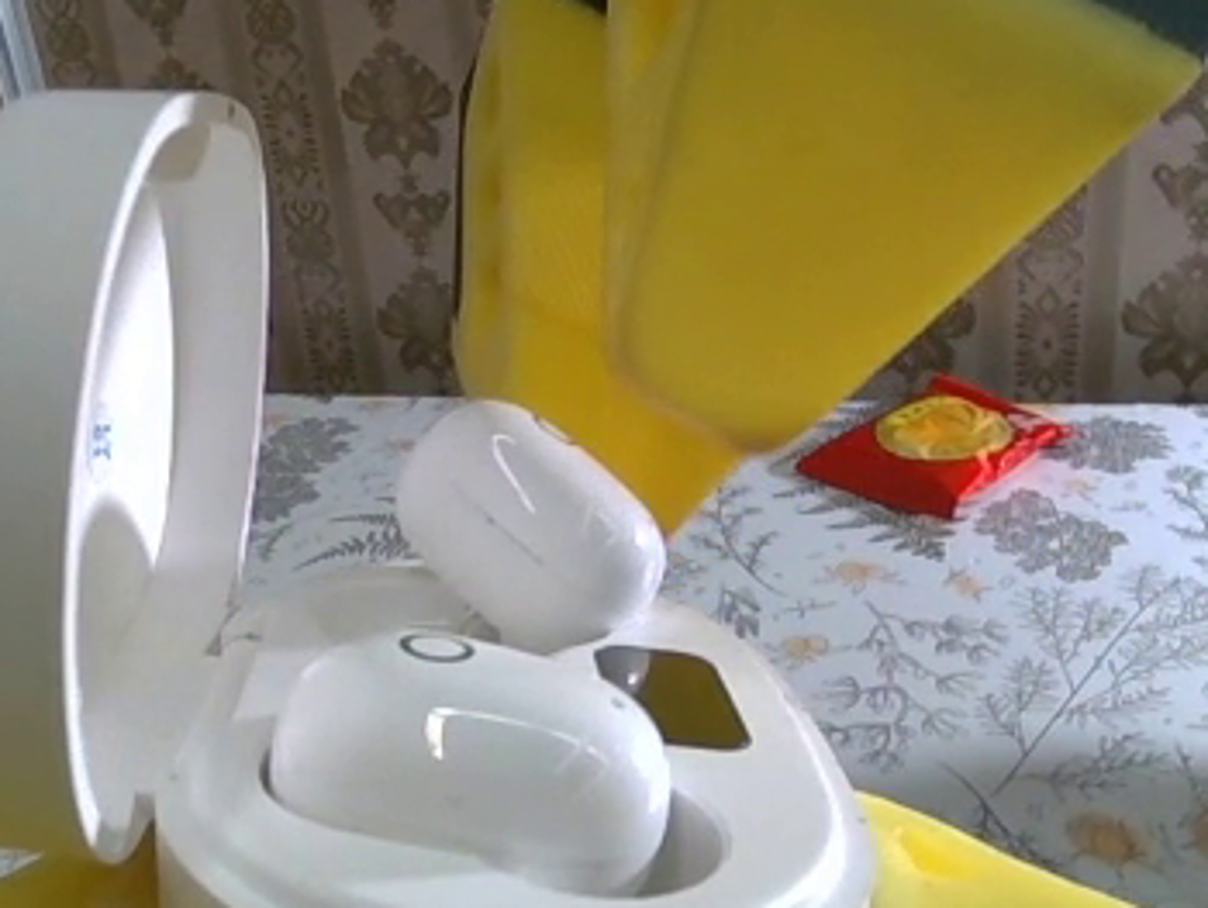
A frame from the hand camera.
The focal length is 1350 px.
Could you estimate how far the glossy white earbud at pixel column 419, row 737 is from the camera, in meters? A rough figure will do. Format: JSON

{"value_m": 0.08}

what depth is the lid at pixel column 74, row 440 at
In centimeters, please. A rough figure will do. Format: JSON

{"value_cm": 7}

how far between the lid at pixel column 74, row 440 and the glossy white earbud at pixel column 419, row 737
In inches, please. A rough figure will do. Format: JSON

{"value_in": 1}

